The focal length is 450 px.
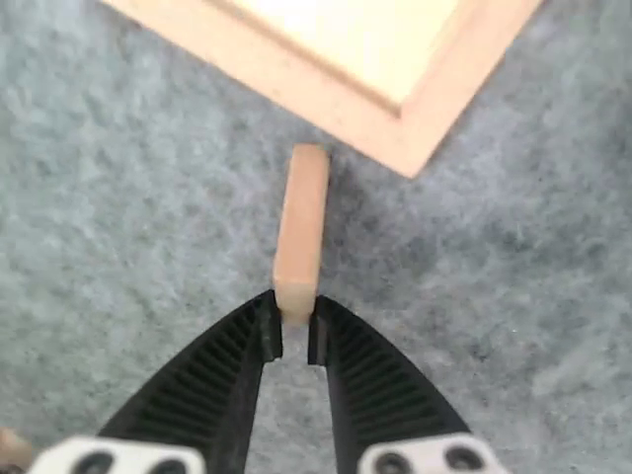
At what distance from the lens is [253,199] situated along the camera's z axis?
11.9 cm

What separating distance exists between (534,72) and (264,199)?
72 mm

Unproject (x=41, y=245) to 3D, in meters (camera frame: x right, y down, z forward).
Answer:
(-0.075, 0.004, 0.124)

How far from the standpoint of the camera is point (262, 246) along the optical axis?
0.13 meters

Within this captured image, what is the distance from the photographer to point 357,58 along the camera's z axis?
102 mm

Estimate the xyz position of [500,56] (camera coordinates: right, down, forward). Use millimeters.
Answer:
(42, -39, 100)

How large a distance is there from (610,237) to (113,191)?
0.443 ft

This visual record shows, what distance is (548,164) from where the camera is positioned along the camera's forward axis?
115 millimetres

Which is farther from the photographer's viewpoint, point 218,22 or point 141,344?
point 141,344

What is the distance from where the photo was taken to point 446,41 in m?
0.10

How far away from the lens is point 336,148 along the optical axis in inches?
4.48

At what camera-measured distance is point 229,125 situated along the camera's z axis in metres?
0.11

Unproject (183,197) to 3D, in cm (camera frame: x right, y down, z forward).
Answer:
(-3.4, -0.9, 11.9)

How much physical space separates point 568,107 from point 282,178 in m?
0.07

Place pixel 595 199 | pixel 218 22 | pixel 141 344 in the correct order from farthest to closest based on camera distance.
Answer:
pixel 141 344, pixel 595 199, pixel 218 22

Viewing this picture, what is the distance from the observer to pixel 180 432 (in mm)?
81

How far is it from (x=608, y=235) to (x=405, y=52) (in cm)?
7.6

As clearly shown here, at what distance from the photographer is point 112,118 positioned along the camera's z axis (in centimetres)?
10.9

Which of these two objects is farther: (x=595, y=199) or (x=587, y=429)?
(x=587, y=429)

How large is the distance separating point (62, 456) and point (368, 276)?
0.276 feet

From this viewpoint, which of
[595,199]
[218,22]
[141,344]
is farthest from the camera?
[141,344]

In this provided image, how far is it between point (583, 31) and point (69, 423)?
0.19 meters
